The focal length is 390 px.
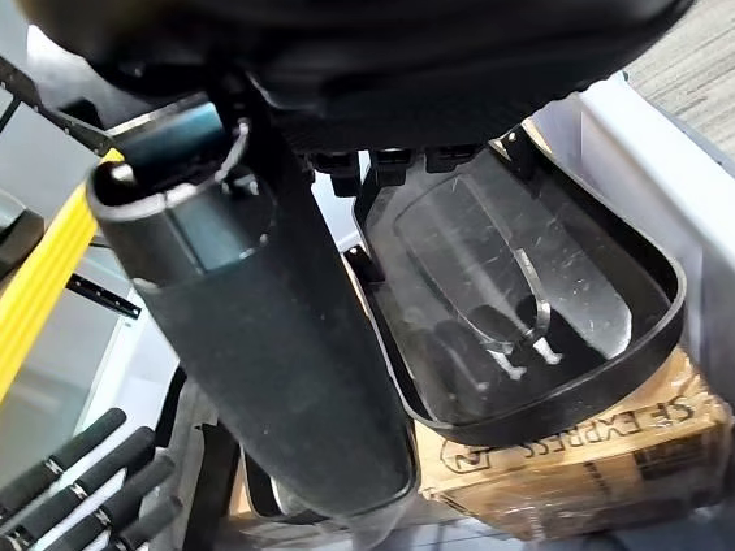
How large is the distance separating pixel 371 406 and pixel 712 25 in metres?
1.174

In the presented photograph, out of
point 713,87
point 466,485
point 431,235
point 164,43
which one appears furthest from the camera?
point 713,87

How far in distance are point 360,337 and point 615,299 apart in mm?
190

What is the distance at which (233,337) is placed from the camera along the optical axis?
0.227 feet

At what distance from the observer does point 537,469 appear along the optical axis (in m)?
0.214

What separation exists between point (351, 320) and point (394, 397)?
1.12 inches

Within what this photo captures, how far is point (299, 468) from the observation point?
0.282 ft

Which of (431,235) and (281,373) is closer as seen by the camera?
(281,373)

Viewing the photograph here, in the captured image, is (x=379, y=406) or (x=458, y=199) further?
(x=458, y=199)

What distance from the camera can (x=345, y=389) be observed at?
8.1cm

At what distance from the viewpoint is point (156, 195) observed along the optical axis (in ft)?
0.191

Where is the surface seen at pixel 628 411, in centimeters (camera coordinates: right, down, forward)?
(13.4, 7.0, 20.4)

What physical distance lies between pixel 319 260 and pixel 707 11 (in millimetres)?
1221

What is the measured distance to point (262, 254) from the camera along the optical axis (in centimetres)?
6.6

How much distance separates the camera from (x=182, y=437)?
0.388m

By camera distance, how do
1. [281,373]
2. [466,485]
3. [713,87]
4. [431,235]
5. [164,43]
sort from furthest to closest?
[713,87], [431,235], [466,485], [281,373], [164,43]

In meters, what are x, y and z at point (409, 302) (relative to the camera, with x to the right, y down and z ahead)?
(0.034, 0.022, 0.322)

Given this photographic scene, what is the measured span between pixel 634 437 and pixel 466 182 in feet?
0.765

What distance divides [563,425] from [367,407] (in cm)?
16.0

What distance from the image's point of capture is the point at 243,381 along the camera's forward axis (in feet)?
0.237

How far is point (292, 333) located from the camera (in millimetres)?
72

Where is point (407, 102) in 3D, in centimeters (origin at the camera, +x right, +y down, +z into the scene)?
(0.6, -2.7, 6.2)

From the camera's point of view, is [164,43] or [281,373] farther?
[281,373]
